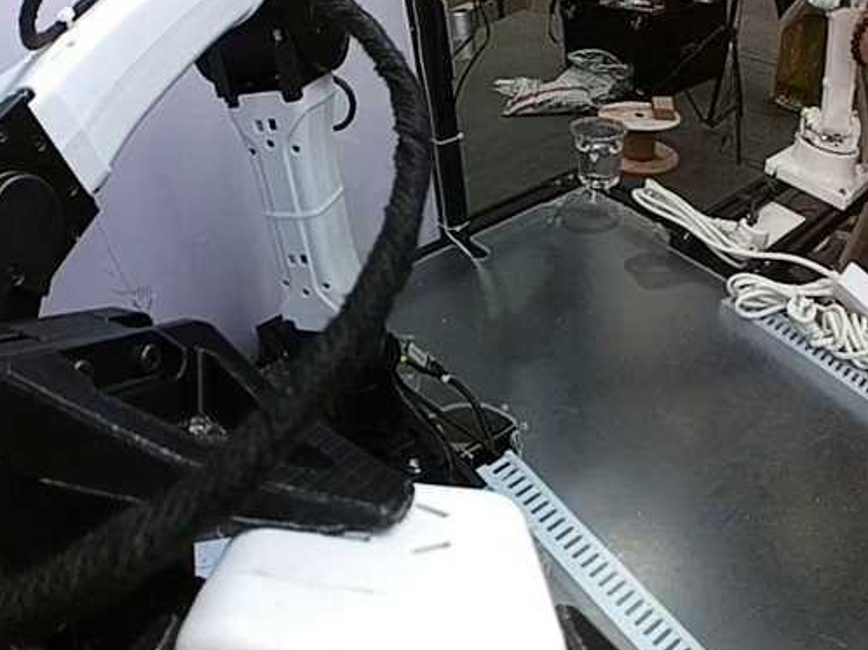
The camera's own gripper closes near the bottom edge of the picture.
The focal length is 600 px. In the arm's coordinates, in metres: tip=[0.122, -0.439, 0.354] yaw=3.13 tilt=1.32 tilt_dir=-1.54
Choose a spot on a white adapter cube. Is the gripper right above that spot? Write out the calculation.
White adapter cube: at (413, 633)
Where the gripper would land: (372, 646)
Error right in the image ≈ 0.009 m
Error up in the image ≈ -0.007 m, ignoring height (the point only appears above the landing spot because of the viewpoint)
Image right, in the arm's axes = (cos(yaw), sin(yaw)) = (cos(3.13), sin(3.13)) = (-1.000, 0.012)
Image up, in the arm's axes = (-sin(yaw), cos(yaw)) = (-0.012, -1.000)
Move = error right · image right + error up · image up = 0.009 · (-1.000, 0.012) + (-0.007) · (-0.012, -1.000) = (-0.009, 0.007) m
New position = tip + move = (0.122, -0.439) + (-0.009, 0.007) = (0.113, -0.432) m
Length of the move = √((-0.009)² + 0.007²) = 0.011 m
Lined up (within 0.02 m)? 0.011 < 0.02, so yes
